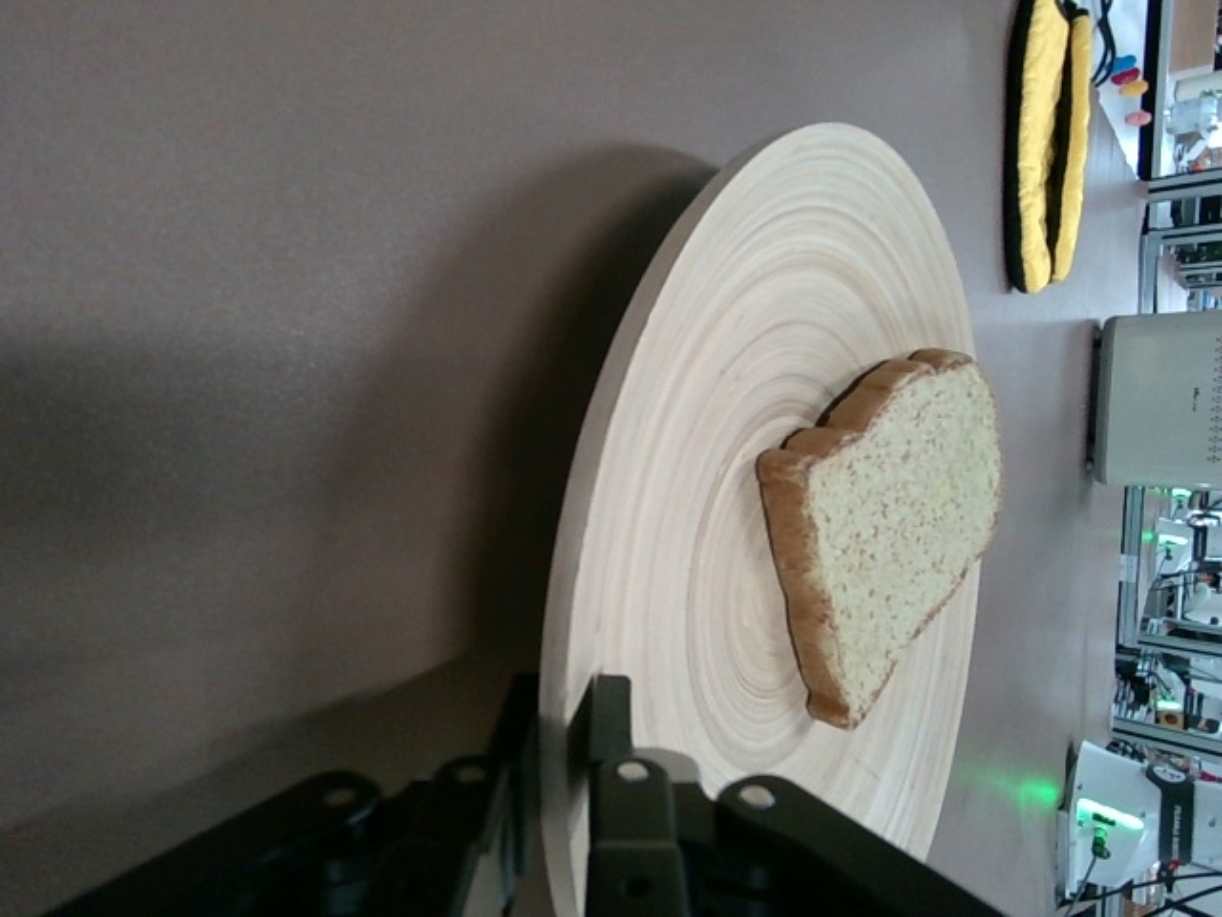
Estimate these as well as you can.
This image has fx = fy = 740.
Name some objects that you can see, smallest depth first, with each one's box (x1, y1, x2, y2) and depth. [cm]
1. bread slice: [756, 350, 1002, 728], 28.0 cm
2. yellow black pouch: [1002, 0, 1092, 292], 58.3 cm

